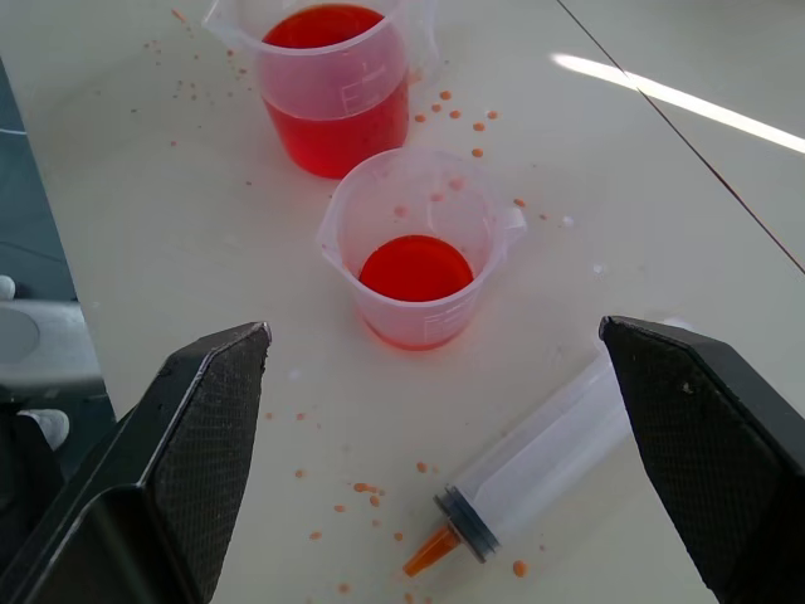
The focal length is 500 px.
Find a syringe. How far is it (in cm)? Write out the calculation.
Location: (574, 430)
Endpoints: (492, 448), (545, 508)
Apparent size = √((545 - 492)² + (508 - 448)²) = 80 px
Actual size ≈ 3.7 cm
Distance from the camera = focal length × actual size / apparent size = 500 × 3.7 / 80 = 23.1 cm
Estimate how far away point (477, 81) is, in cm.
35.1
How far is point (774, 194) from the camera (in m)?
0.310
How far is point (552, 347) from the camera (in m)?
0.272
